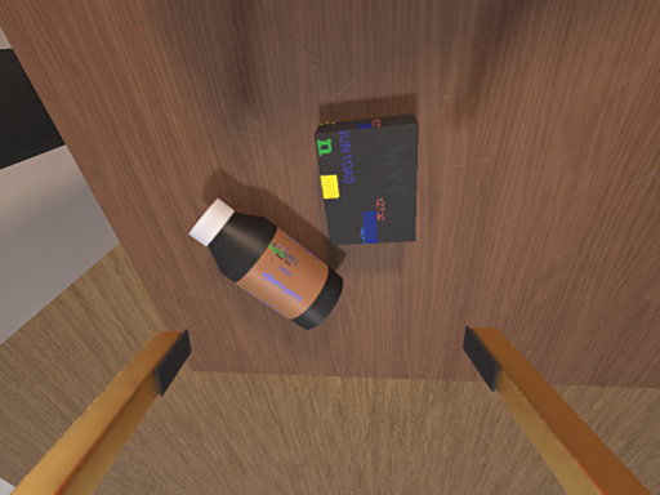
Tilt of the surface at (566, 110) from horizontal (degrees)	0 deg
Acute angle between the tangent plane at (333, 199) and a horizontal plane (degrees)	0 deg
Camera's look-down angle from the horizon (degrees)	55 deg
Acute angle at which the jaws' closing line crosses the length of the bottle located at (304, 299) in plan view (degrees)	42 deg
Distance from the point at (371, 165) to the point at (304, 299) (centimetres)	10 centimeters
